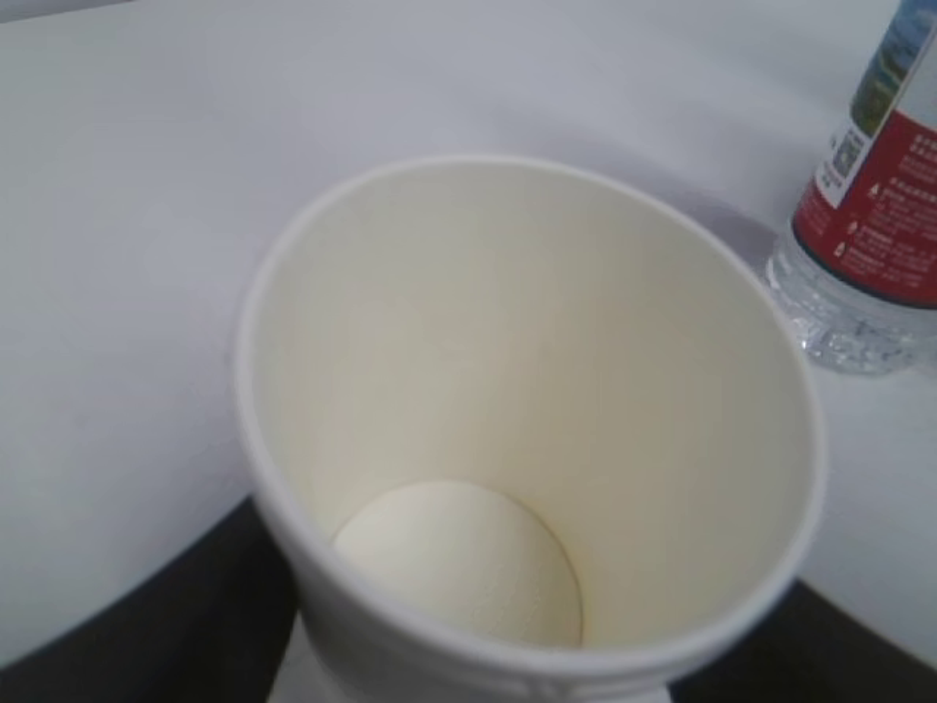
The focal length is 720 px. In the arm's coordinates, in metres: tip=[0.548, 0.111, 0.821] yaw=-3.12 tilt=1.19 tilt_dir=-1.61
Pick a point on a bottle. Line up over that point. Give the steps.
Bottle: pixel (879, 192)
Going straight down, the gripper lands at: (455, 616)
Offset right in the picture ≈ 0.114 m
Offset up in the picture ≈ 0.113 m
Picture right, in the arm's axes = (cos(yaw), sin(yaw)) = (cos(-3.12), sin(-3.12)) = (-1.000, -0.022)
Picture up, in the arm's axes = (-sin(yaw), cos(yaw)) = (0.022, -1.000)
Move = offset right × picture right + offset up × picture up = 0.114 × (-1.000, -0.022) + 0.113 × (0.022, -1.000) = (-0.112, -0.116) m
Target = tip + move = (0.548, 0.111) + (-0.112, -0.116) = (0.436, -0.005) m
Length of the move = √((-0.112)² + (-0.116)²) = 0.161 m
Lined up before the move (within 0.02 m)? 0.161 ≥ 0.02, so no
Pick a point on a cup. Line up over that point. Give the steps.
Cup: pixel (527, 441)
Going straight down, the gripper lands at: (455, 616)
Offset right in the picture ≈ 0.012 m
Offset up in the picture ≈ 0.026 m
Picture right, in the arm's axes = (cos(yaw), sin(yaw)) = (cos(-3.12), sin(-3.12)) = (-1.000, -0.022)
Picture up, in the arm's axes = (-sin(yaw), cos(yaw)) = (0.022, -1.000)
Move = offset right × picture right + offset up × picture up = 0.012 × (-1.000, -0.022) + 0.026 × (0.022, -1.000) = (-0.011, -0.026) m
Target = tip + move = (0.548, 0.111) + (-0.011, -0.026) = (0.537, 0.085) m
Length of the move = √((-0.011)² + (-0.026)²) = 0.028 m
Lined up before the move (within 0.02 m)? 0.028 ≥ 0.02, so no
